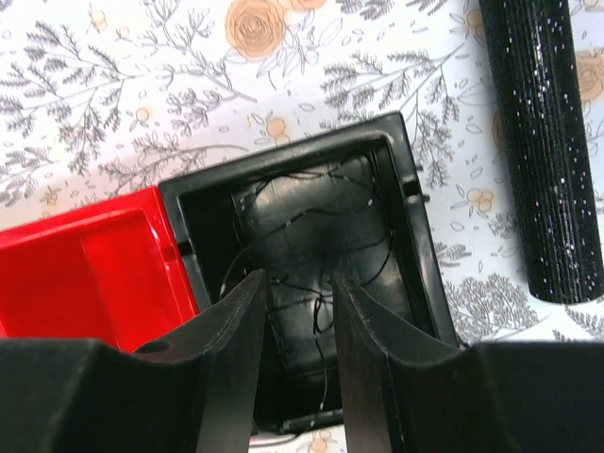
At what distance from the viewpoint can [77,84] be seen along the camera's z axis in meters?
0.256

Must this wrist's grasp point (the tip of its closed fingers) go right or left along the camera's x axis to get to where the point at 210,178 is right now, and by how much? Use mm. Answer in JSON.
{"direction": "left", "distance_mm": 42}

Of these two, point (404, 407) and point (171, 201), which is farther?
point (171, 201)

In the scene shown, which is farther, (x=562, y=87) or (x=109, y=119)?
(x=109, y=119)

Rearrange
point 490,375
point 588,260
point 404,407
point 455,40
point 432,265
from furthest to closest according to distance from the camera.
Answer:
point 455,40
point 588,260
point 432,265
point 404,407
point 490,375

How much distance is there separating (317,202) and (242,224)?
0.053 meters

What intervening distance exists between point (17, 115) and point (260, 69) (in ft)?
0.595

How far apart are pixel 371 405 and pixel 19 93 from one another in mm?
318

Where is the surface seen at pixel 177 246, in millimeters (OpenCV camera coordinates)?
(-61, 8, 182)

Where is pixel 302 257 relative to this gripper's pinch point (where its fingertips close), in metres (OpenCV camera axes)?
(0.001, -0.001, 0.105)

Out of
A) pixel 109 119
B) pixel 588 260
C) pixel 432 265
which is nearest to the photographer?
pixel 432 265

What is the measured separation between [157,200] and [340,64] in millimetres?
142

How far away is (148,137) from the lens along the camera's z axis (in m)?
0.256

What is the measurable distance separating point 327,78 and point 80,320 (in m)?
0.232

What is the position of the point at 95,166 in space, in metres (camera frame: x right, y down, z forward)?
(-0.148, -0.046, 0.264)

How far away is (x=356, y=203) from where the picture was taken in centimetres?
24.5

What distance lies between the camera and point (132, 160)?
0.260 meters

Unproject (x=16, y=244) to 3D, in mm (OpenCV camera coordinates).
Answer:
(-150, 7, 192)

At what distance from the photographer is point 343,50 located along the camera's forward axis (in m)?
0.233

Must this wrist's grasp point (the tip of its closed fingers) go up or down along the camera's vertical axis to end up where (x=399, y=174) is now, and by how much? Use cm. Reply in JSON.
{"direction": "up", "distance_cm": 4.4}

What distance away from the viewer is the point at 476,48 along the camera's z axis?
0.225 meters

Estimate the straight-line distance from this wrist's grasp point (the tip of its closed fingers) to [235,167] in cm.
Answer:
6.2

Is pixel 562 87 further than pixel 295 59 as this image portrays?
No

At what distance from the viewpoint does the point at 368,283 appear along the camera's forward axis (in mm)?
253

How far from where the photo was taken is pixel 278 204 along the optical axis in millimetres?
250

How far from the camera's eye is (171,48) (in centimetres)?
24.5

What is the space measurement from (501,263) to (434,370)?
0.766 feet
